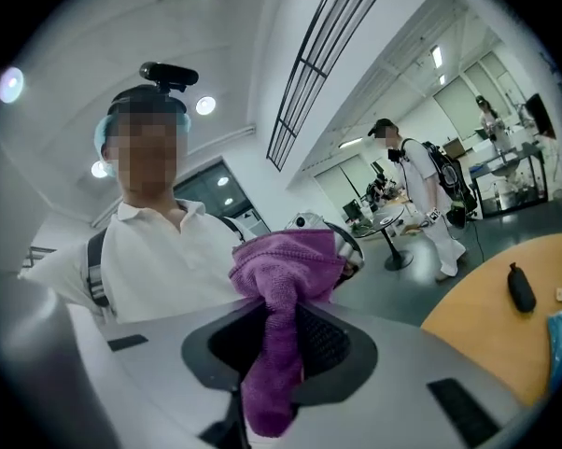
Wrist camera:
Operator: Which has the larger distance to the camera, pixel (399, 273) or pixel (261, 189)? Reply in plain English.
Robot: Pixel (261, 189) is the farther one.
Operator: Need the closer of pixel (292, 272) and pixel (383, 265) to the camera. Reply in plain English.
Robot: Pixel (292, 272) is the nearer one.
Operator: Camera distance of pixel (321, 282)? In meters, please. A rough figure will do. Reply in plain English.
Robot: I'd say 0.1 meters.
Operator: How far does pixel (253, 176) lie from the point of view of this shot? In meters, please. A rough figure will do. Reply in plain English.
Robot: Looks like 4.0 meters.
Operator: Tell me the distance between pixel (317, 195) and pixel (292, 272). In meters, please. A rough figure will do. Reply in plain English.
Robot: Just about 4.5 meters.
Operator: From the camera, how far is pixel (317, 195)? In meters, please. A rough figure will do. Reply in plain English.
Robot: About 4.3 meters from the camera.
